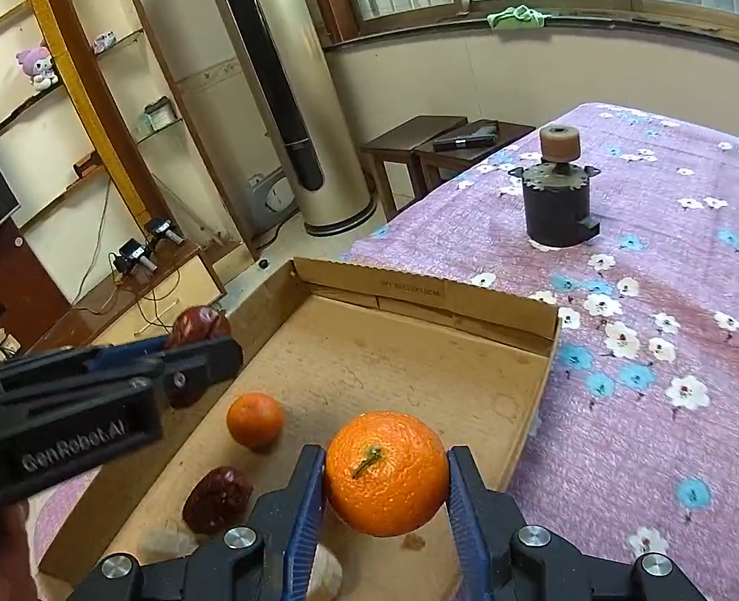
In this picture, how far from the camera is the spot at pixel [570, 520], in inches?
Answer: 6.5 inches
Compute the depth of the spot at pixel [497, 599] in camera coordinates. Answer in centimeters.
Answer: 5.8 centimeters
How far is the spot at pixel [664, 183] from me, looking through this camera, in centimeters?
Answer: 35.8 centimeters
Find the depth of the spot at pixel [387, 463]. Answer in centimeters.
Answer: 10.4 centimeters
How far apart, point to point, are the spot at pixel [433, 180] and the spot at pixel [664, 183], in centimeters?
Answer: 111.6 centimeters
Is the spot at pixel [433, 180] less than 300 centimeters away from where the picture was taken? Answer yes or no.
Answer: yes
